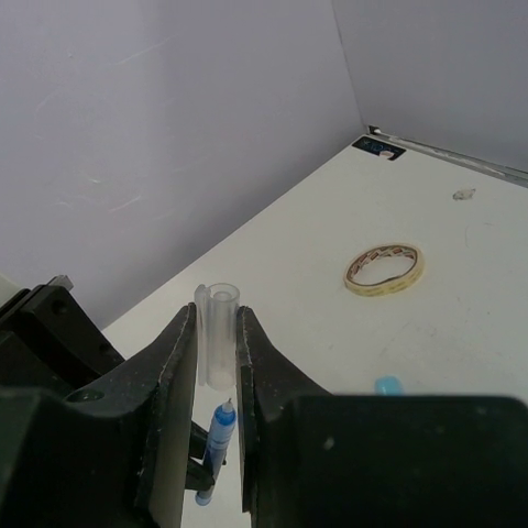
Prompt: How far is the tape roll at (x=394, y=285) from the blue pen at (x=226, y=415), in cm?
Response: 43.9cm.

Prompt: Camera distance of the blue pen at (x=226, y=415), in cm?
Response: 16.9cm.

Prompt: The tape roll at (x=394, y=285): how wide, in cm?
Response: 10.4cm.

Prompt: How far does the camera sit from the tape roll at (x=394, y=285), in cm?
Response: 55.5cm.

